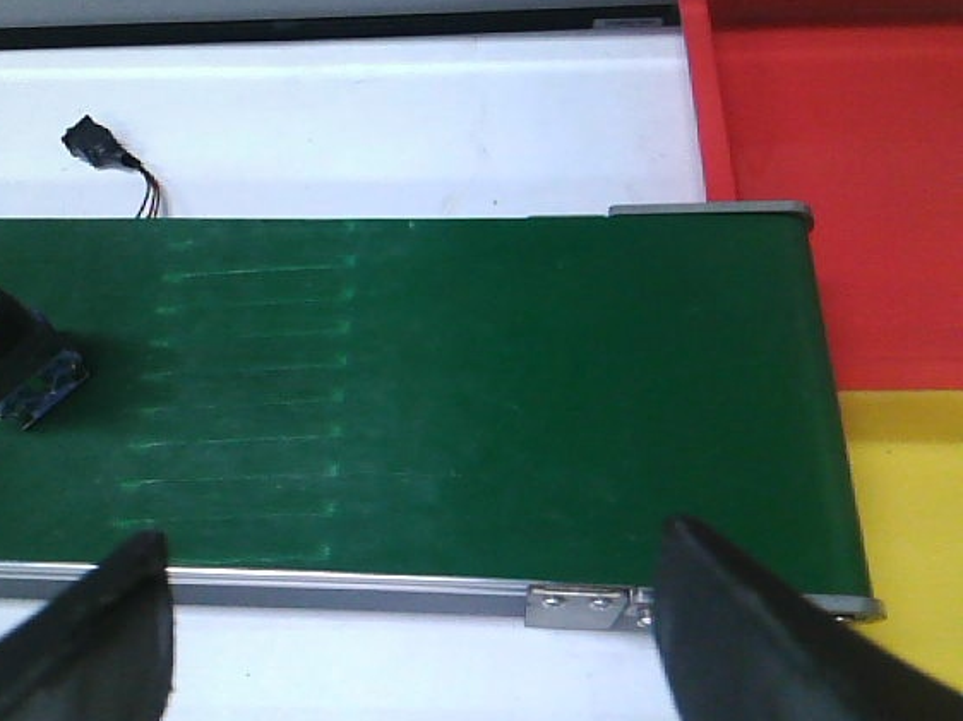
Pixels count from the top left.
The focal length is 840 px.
<question>How far is it, along the gripper's heading, from the fingertips to the yellow tray @ (903, 434)?</question>
<answer>Something like 0.226 m.</answer>
<question>How far left or right of the fingertips is the red plastic tray @ (828, 69)?</question>
<answer>0.215 m to the right, approximately.</answer>
<question>fingertips to the red plastic tray @ (828, 69), forward component along the approach axis only?</question>
<answer>Still 0.378 m.</answer>
<question>How much do the fingers need to go left or right to get in line with the yellow tray @ (903, 434)?</question>
<answer>Something like 0.202 m to the right.</answer>
<question>What is the up/down distance the TCP must travel in the tool frame to align with the red plastic tray @ (828, 69)?</question>
<answer>Roughly 0.056 m up.</answer>
